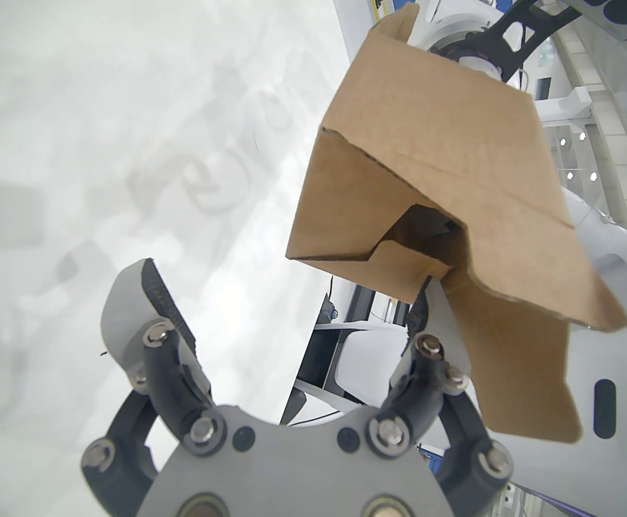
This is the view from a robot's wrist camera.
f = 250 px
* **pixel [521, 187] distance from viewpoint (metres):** 0.070
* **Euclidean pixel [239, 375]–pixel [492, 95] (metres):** 0.329
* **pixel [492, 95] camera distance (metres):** 0.092
